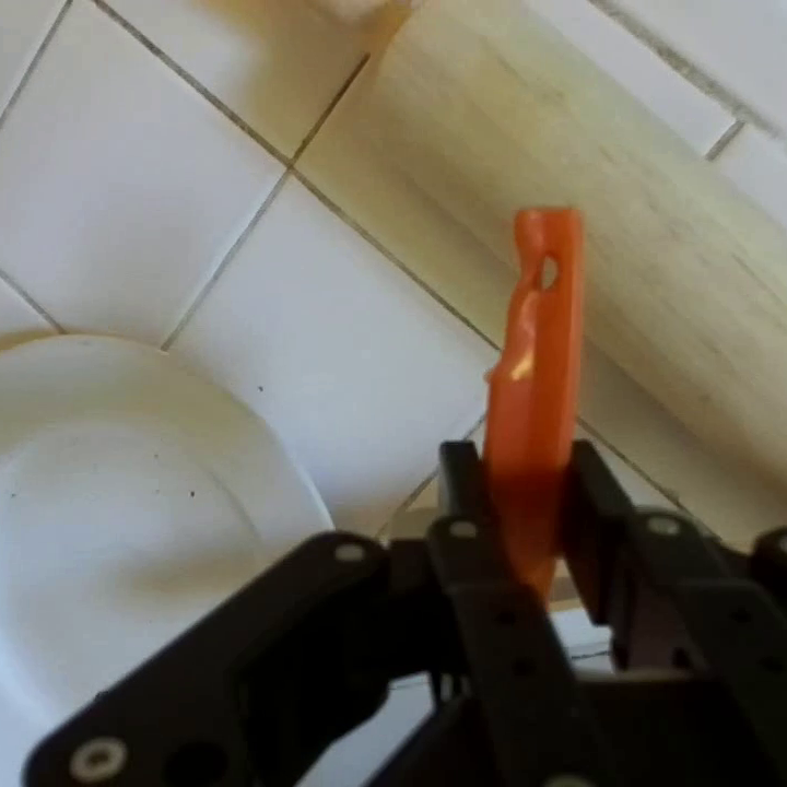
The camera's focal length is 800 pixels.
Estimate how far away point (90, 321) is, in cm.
32.6
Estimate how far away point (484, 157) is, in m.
0.217
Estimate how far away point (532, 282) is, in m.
0.157
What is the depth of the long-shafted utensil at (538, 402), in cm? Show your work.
Real size ≈ 1.7 cm
Edges: (488, 398), (576, 406)
Apparent size = √((576 − 488)² + (406 − 398)²) = 88 px
Depth = focal length × real size ÷ apparent size = 800 × 1.7 ÷ 88 = 15.5 cm
